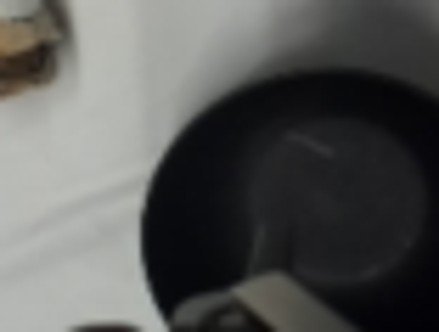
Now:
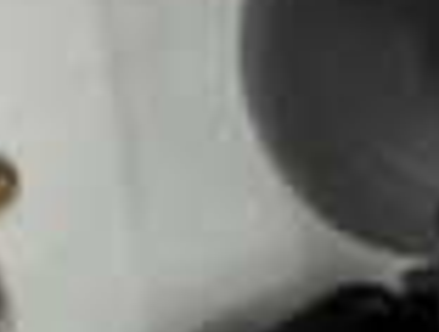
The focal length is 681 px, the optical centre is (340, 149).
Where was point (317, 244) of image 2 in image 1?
out of view
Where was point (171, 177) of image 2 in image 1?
out of view
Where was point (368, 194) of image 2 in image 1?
out of view
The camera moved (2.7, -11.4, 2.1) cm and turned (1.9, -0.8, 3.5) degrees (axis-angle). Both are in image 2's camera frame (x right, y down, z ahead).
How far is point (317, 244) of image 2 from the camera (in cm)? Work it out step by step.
In image 1: out of view, so can't triangulate
Depth by eye ≈ 31.3 cm
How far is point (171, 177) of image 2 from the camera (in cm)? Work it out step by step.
In image 1: out of view, so can't triangulate
Depth by eye ≈ 30.6 cm
